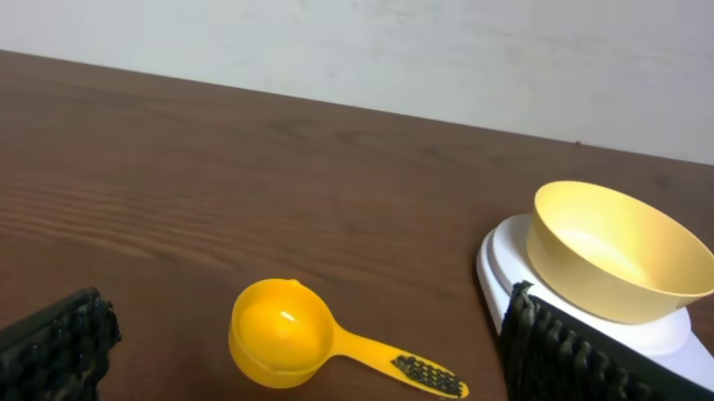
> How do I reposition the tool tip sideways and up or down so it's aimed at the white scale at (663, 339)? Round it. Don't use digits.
twenty-four centimetres right, then fifteen centimetres down
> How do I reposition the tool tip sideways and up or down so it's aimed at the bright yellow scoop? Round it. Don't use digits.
two centimetres left, then fourteen centimetres down
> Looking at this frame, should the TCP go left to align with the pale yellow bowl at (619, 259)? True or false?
false
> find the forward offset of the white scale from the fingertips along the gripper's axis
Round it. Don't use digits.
thirteen centimetres
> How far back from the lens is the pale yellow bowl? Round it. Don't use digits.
thirty-three centimetres
